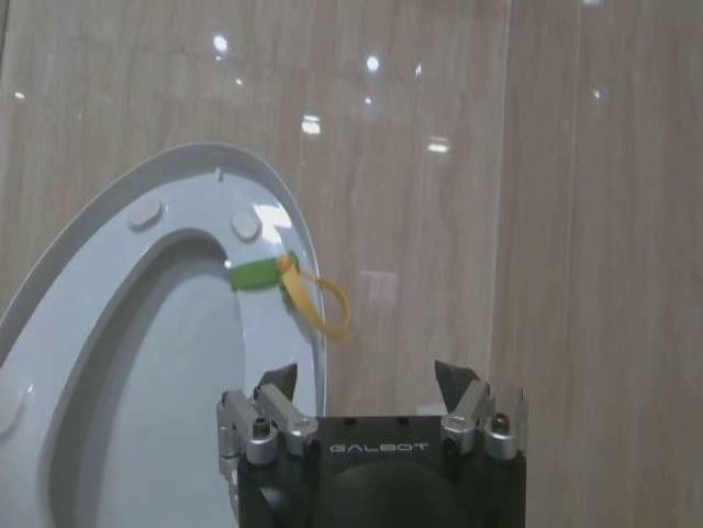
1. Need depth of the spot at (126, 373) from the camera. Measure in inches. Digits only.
16.9
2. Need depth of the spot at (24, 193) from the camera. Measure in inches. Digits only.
28.7
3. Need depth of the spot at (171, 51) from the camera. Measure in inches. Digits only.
29.7
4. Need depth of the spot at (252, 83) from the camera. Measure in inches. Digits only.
29.3
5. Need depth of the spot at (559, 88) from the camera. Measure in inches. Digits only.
22.4
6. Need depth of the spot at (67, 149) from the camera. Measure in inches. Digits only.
29.0
